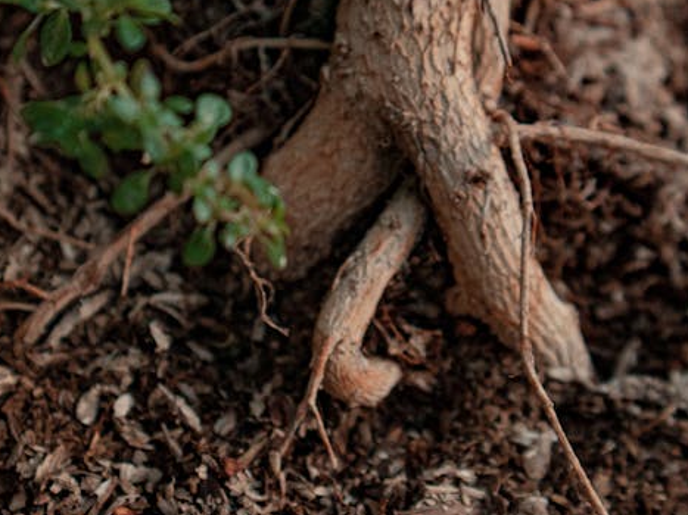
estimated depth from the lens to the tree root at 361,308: 7.8 in
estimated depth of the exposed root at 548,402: 7.4 in
